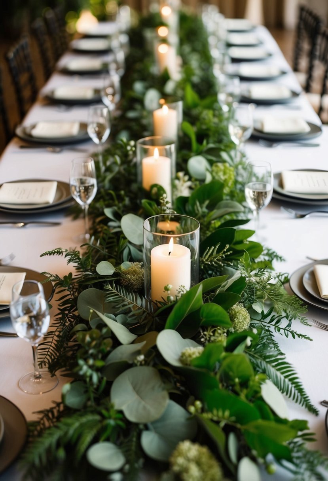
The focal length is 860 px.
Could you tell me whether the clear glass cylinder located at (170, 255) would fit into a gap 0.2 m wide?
Yes
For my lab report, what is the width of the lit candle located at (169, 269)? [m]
Approx. 0.08 m
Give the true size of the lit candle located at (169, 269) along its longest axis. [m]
Approx. 0.13 m
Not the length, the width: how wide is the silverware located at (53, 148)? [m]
Approx. 0.02 m
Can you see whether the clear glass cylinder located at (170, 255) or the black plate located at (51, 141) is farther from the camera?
The black plate
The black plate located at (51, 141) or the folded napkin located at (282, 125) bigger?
The black plate
